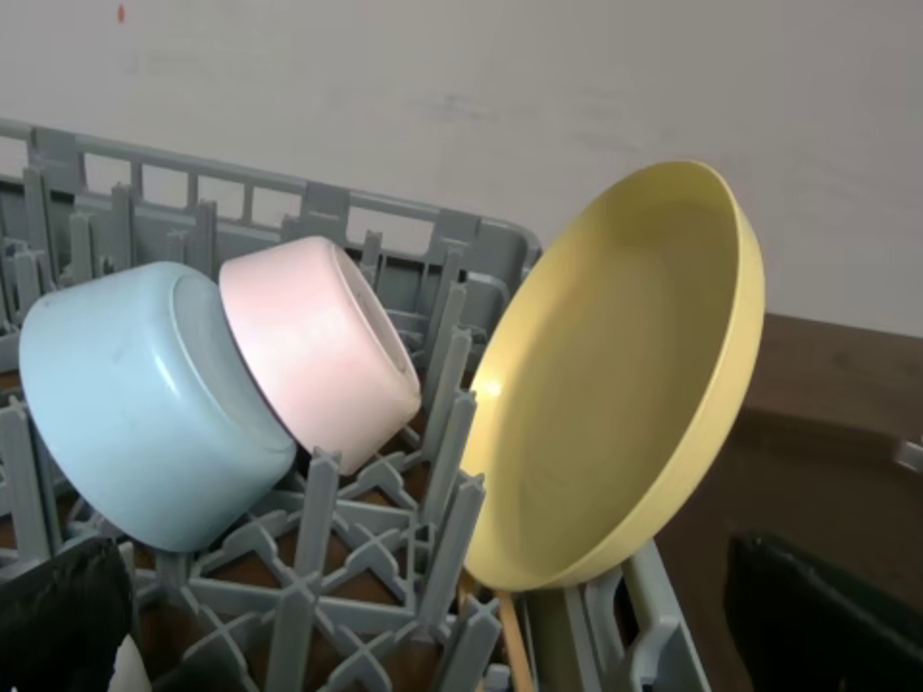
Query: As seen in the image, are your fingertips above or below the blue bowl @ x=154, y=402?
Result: The fingertips appear below the blue bowl @ x=154, y=402 in the image.
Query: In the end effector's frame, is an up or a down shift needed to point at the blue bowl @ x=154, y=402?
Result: It's down.
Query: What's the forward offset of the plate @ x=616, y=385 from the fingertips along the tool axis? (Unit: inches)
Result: About 6.2 inches along the axis.
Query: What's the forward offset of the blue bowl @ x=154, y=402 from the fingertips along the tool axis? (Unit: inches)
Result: About 4.3 inches along the axis.
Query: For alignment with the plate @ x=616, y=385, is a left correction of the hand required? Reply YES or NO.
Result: NO
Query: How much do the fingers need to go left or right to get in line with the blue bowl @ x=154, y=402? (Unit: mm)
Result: 88 millimeters left or so.
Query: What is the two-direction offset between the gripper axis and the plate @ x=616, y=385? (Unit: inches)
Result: It's 3.3 inches right and 2.3 inches down in the gripper's frame.
